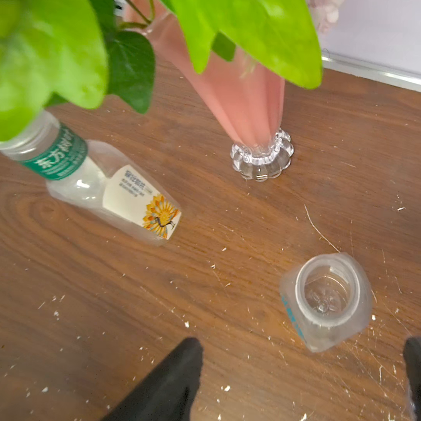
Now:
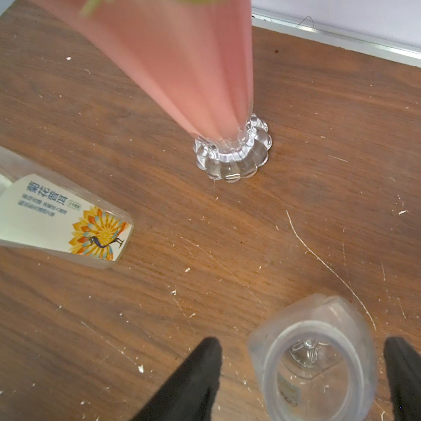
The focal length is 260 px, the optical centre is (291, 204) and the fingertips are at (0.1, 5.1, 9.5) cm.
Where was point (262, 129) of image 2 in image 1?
[286, 139]
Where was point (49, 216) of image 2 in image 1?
[134, 196]
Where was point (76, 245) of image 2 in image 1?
[147, 221]
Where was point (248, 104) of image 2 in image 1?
[278, 119]
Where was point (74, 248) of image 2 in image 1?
[145, 224]
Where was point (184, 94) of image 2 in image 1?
[235, 110]
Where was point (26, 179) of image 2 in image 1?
[124, 168]
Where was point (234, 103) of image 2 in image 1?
[269, 118]
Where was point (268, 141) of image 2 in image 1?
[290, 149]
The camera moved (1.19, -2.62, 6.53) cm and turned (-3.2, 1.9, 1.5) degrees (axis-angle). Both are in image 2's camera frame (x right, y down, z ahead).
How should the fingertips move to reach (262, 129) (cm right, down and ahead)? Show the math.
Match in image 1: (286, 139)
Lens distortion: small
Corrected for the turn = (286, 139) rotated by (3.2, -1.9, -1.5) degrees = (275, 124)
Disparity in x = 275 - 262 = 13 px
Pixels from centre = 275 - 291 = -16 px
Depth = (focal length * move right - pixels from centre * move ahead) / disparity = (260 * 1.19 - (-16) * 6.53) / 13 = (309.4 - (-104.48)) / 13 = 413.88 / 13 = 31.8 cm
Right of the camera: about -3.5 cm
Down from the camera: about -8.5 cm
From the fingertips = (right, down, depth) - fingertips = (-3.5, -8.5, 31.8) - (0.1, 5.1, 9.5) = (-3.6, -13.6, 22.3) cm
Between the fingers? no
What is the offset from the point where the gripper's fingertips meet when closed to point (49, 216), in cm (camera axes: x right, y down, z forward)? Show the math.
Match in image 1: (134, 196)
Lens distortion: small
Corrected for the turn = (134, 196) rotated by (3.2, -1.9, -1.5) degrees = (121, 185)
Disparity in x = 121 - 49 = 72 px
Pixels from centre = 121 - 291 = -170 px
Depth = (focal length * move right - pixels from centre * move ahead) / disparity = (260 * 1.19 - (-170) * 6.53) / 72 = (309.4 - (-1110.1)) / 72 = 1419.5 / 72 = 19.7 cm
Right of the camera: about -18.5 cm
Down from the camera: about 0.8 cm
From the fingertips = (right, down, depth) - fingertips = (-18.5, 0.8, 19.7) - (0.1, 5.1, 9.5) = (-18.6, -4.3, 10.2) cm
Between the fingers? no
